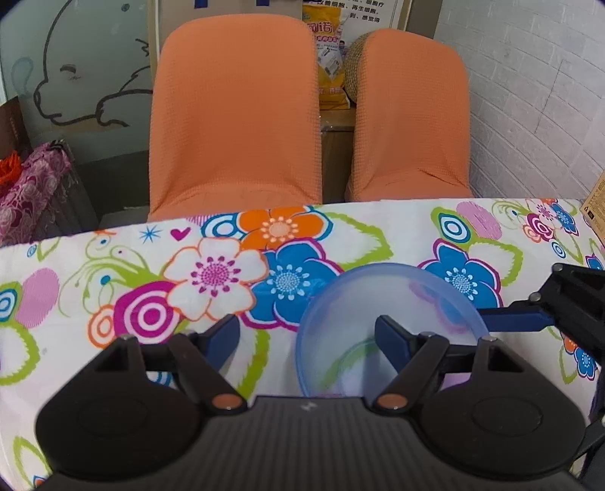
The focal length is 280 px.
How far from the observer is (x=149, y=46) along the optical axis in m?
0.64

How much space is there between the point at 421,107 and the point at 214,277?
0.66 m

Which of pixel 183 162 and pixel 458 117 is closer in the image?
pixel 183 162

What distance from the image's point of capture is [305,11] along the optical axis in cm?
65.6

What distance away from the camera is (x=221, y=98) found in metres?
0.47

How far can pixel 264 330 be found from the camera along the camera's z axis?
0.15 m

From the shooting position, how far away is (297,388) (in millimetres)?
132

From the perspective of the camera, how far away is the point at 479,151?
0.77 metres

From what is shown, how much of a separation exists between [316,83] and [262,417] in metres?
0.56

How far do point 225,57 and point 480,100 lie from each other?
30.69 inches

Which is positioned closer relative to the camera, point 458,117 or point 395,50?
point 395,50

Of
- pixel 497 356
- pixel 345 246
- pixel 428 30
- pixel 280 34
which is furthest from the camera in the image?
pixel 428 30

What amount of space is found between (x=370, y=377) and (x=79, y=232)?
4.370 ft

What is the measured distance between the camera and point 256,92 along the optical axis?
18.79 inches

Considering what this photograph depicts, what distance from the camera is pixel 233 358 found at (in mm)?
140

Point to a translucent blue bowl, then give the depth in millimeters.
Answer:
(354,318), 137 millimeters

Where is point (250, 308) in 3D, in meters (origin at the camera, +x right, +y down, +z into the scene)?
(-0.036, 0.034, 0.162)

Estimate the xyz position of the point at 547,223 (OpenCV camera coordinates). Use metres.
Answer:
(0.307, -0.036, 0.271)
